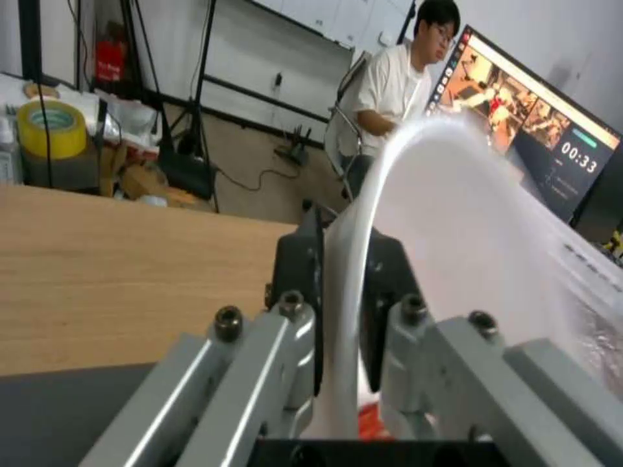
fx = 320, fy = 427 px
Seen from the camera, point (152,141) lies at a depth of 1.683 m.
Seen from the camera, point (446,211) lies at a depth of 0.208 m.
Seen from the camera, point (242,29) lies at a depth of 2.547 m.
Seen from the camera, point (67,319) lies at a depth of 0.391 m.
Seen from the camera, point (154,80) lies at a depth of 2.415 m.
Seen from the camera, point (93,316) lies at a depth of 0.406 m.
